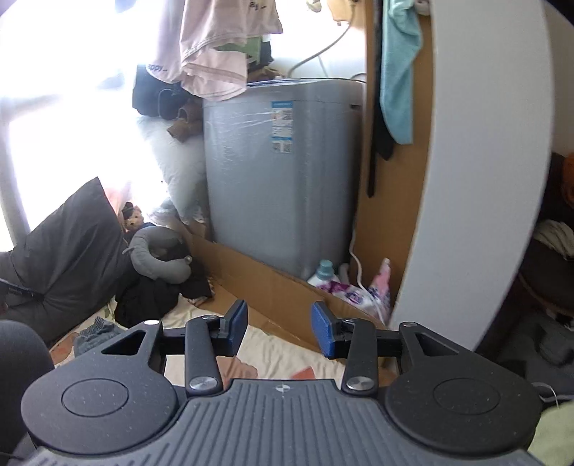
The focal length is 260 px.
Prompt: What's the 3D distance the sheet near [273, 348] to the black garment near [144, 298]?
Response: Around 519mm

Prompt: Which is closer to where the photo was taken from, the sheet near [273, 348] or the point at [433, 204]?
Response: The point at [433, 204]

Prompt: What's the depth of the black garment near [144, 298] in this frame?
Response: Around 896mm

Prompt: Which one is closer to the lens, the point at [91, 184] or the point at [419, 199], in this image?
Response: The point at [419, 199]

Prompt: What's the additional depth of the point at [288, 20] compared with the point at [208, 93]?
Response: Around 153mm

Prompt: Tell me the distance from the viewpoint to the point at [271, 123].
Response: Around 678mm

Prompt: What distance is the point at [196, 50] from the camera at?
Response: Around 473mm

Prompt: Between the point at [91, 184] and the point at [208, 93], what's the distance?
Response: Around 614mm

